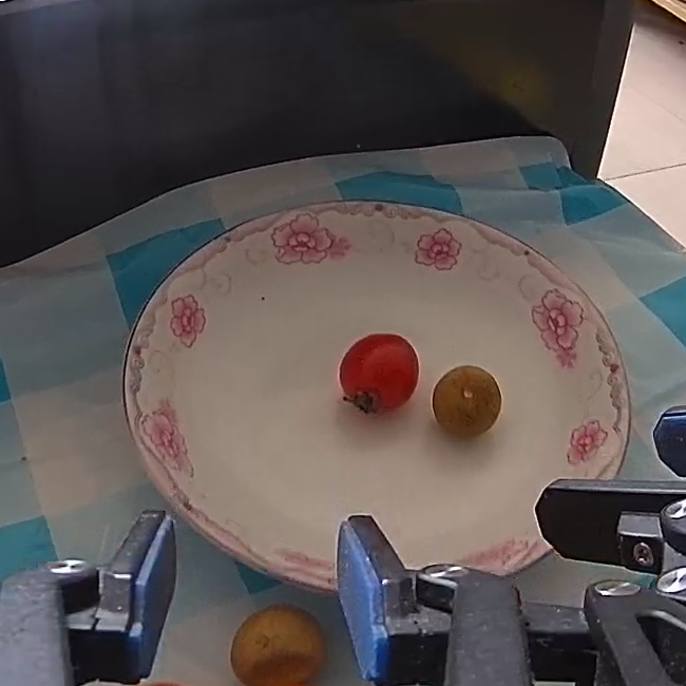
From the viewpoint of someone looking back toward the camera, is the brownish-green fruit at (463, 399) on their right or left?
Left

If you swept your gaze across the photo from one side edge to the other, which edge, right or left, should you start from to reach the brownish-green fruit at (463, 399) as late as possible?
Left

